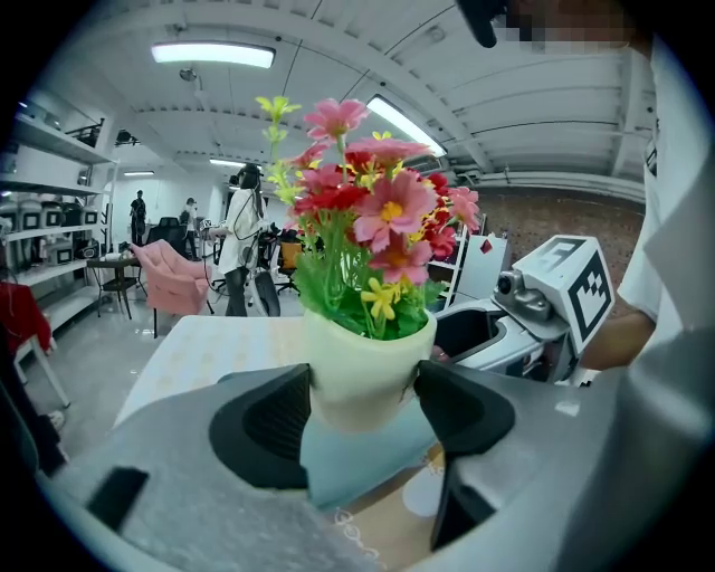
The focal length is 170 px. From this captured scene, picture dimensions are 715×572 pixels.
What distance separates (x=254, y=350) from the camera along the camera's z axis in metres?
0.33

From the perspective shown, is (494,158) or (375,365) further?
(494,158)

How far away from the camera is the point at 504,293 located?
0.477 ft

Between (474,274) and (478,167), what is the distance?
70.09 inches

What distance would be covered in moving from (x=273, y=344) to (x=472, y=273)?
2.47m

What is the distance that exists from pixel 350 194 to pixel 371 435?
28.8 centimetres

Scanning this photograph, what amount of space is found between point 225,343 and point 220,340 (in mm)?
19

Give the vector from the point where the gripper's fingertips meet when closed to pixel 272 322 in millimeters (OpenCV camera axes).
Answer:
(-279, 64, 349)

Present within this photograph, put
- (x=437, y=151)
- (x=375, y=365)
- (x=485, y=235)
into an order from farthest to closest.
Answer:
(x=485, y=235) → (x=437, y=151) → (x=375, y=365)

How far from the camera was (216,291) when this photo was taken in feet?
7.36

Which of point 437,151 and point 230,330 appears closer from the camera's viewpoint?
point 230,330

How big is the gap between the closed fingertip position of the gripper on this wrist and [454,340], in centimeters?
11.9

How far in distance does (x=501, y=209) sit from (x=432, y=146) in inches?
60.84

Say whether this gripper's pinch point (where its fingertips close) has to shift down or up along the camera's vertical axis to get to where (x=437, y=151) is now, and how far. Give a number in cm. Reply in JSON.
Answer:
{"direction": "up", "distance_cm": 181.2}

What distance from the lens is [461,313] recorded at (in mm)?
171

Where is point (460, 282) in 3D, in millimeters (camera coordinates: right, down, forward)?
(1412, -14, 2241)

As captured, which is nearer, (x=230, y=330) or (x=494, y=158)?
(x=230, y=330)

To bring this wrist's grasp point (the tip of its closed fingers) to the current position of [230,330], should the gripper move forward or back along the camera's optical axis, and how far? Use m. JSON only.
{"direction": "forward", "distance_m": 0.253}

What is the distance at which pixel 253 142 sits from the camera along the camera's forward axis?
2547 mm

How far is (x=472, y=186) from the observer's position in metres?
2.48

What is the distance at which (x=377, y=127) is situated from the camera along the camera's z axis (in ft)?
6.75

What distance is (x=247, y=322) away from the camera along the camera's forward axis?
0.42 meters

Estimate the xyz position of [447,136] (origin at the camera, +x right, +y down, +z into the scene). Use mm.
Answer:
(1229, -2141, 1843)

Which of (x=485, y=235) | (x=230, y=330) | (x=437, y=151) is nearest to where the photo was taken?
(x=230, y=330)

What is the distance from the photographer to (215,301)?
1955mm

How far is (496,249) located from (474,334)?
92.15 inches

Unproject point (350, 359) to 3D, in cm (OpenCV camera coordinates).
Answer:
(-0.6, 3.4, 7.2)
